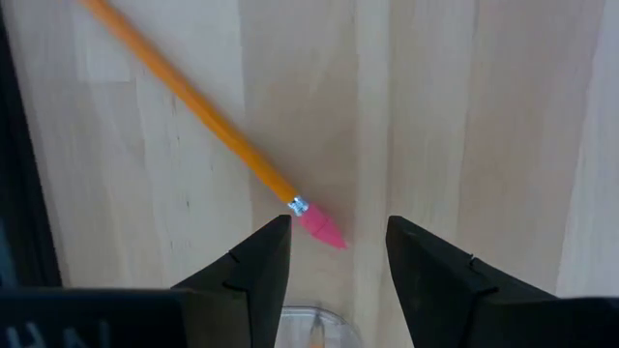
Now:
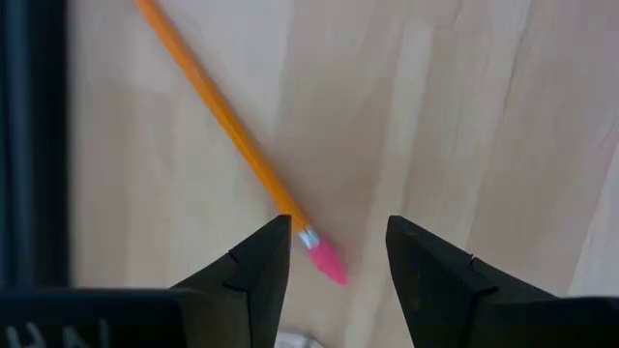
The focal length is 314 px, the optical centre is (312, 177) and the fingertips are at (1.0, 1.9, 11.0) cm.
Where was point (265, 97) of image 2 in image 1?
[228, 76]
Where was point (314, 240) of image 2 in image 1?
[303, 207]
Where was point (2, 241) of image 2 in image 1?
out of view
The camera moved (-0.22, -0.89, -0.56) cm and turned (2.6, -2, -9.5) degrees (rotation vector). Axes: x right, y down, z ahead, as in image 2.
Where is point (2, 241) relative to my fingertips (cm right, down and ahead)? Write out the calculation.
Same point in image 1: out of view, so can't triangulate
Depth ≈ 14.2 cm
Right of the camera ≈ -14.2 cm
Down from the camera ≈ 2.9 cm
Offset = (right, down, depth) - fingertips = (-14.2, 2.9, 14.2) - (1.0, 1.9, 11.0) = (-15.2, 1.0, 3.2) cm
Between the fingers? no
